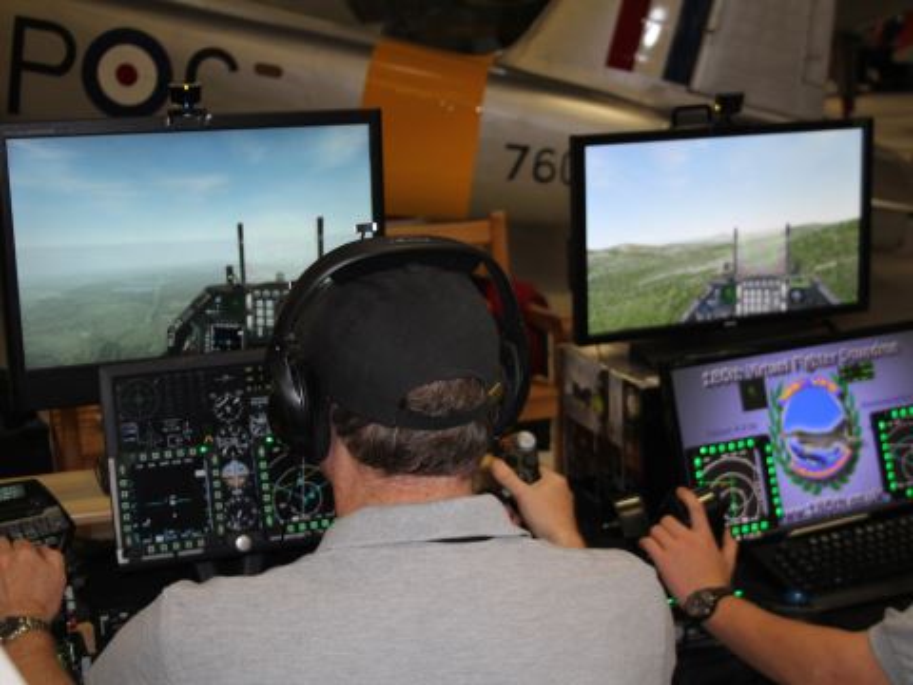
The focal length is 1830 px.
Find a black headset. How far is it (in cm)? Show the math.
Position in the image: (350, 265)
Opposite edges: (269, 370), (512, 288)
Size in the image = √((512 − 269)² + (370 − 288)²) = 256 px
Physical size ≈ 23.6 cm
Depth = focal length × physical size ÷ size in the image = 1830 × 23.6 ÷ 256 = 168.7 cm
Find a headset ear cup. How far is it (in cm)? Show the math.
Position in the image: (288, 400)
Opposite edges: (280, 345), (295, 448)
Size in the image = √((295 − 280)² + (448 − 345)²) = 104 px
Physical size ≈ 9.6 cm
Depth = focal length × physical size ÷ size in the image = 1830 × 9.6 ÷ 104 = 168.9 cm
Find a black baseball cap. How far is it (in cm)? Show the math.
Position in the image: (402, 343)
Opposite edges: (295, 335), (499, 343)
Size in the image = √((499 − 295)² + (343 − 335)²) = 204 px
Physical size ≈ 17.6 cm
Depth = focal length × physical size ÷ size in the image = 1830 × 17.6 ÷ 204 = 157.9 cm
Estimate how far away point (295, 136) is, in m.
2.244
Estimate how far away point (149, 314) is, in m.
2.209
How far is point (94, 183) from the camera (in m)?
2.146
